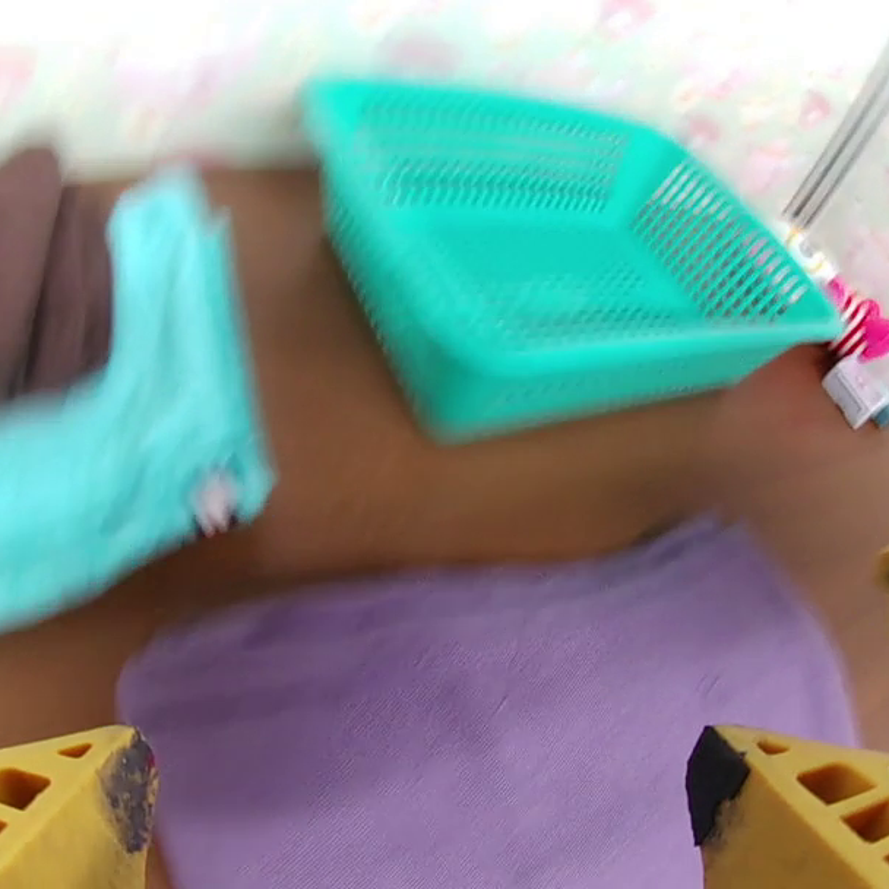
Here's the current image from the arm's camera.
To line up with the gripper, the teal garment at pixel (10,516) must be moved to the right in this image.
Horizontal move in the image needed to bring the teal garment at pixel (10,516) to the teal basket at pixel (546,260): right.
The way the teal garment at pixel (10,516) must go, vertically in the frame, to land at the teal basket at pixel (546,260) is up.
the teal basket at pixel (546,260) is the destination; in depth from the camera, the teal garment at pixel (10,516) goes farther
